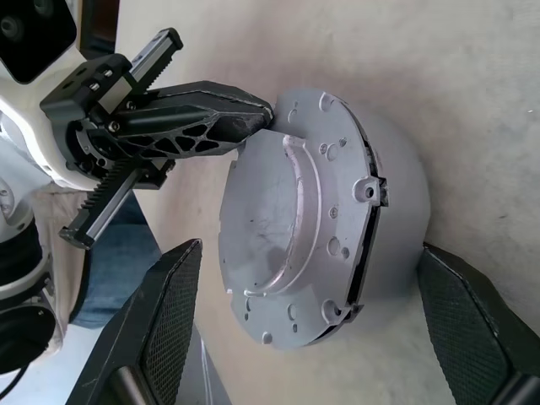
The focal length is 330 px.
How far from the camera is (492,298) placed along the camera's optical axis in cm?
7.2

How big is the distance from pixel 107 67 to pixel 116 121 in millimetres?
23

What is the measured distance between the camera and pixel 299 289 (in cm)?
9.9

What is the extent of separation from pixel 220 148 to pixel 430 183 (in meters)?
0.078

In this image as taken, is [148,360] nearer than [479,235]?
Yes

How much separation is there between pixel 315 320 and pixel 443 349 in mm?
32

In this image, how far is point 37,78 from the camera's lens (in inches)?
5.59

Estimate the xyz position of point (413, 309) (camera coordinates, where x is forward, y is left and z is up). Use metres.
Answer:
(0.103, -0.046, -0.033)

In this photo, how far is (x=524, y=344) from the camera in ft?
0.205

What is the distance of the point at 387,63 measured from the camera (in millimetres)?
120

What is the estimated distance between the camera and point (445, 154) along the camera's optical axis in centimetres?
10.0

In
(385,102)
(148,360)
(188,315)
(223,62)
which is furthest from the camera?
(223,62)

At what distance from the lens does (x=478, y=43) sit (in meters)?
0.095

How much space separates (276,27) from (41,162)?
13.5cm

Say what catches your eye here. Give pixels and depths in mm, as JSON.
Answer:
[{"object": "motor housing", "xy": [396, 212], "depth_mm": 87}]

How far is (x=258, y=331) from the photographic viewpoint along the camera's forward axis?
11.5cm

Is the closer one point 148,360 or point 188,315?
point 148,360

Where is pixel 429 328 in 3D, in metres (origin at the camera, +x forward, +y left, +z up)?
(0.084, -0.042, -0.032)
